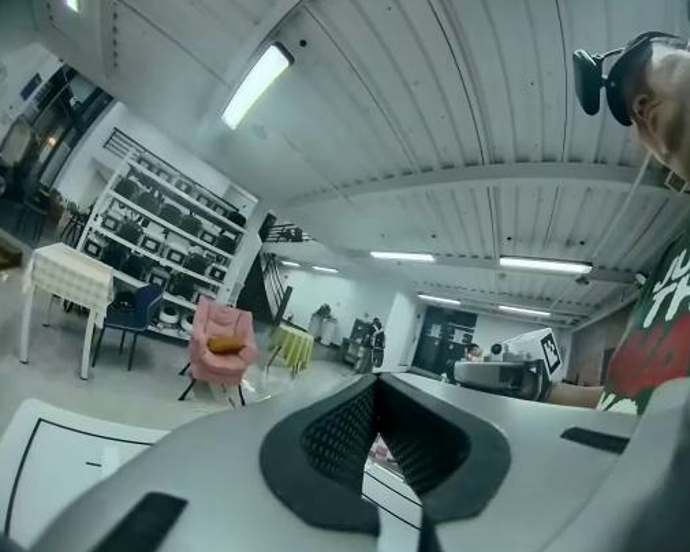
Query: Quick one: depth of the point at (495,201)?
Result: The camera is 1.96 meters from the point at (495,201).
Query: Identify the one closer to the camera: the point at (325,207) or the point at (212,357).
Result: The point at (212,357), by the look of it.
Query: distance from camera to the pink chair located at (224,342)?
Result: The pink chair located at (224,342) sits about 1.92 meters away.
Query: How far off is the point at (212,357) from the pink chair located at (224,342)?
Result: Looks like 0.22 meters.
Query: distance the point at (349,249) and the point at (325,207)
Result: My estimate is 1.70 meters.
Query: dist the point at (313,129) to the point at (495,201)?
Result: Straight line: 2.25 meters.
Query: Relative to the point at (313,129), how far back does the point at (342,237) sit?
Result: About 2.68 meters.
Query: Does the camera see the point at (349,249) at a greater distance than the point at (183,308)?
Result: Yes
